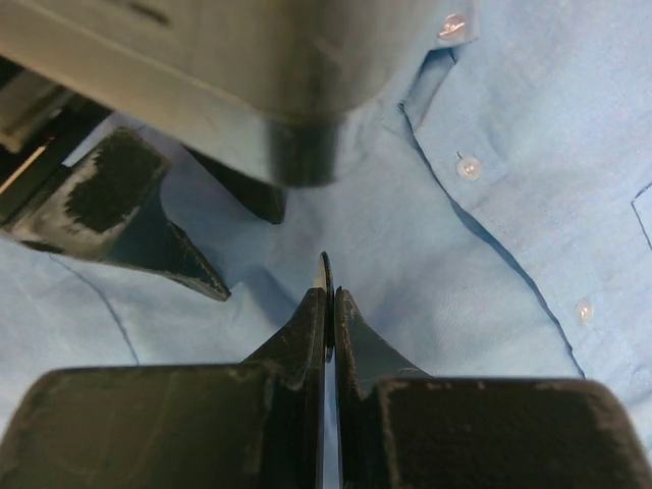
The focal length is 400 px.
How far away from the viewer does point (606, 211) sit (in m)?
0.187

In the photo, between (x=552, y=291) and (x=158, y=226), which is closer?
(x=158, y=226)

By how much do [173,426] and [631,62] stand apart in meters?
0.237

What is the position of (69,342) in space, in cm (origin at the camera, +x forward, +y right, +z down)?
(19.3, -12.9, 4.5)

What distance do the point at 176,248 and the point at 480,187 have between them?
13.7 cm

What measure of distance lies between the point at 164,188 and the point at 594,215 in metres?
0.207

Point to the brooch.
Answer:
(325, 273)

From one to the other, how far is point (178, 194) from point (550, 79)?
0.596 feet

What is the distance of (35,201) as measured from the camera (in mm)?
101

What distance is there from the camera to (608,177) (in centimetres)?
18.5

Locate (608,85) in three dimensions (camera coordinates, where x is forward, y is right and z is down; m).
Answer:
(0.183, 0.127, -0.077)

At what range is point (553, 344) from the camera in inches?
7.55

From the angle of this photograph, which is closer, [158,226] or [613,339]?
[158,226]

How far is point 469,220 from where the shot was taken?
0.190 meters

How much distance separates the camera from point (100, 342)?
193 millimetres

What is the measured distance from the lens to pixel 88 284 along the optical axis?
195mm

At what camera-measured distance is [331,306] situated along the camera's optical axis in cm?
13.5
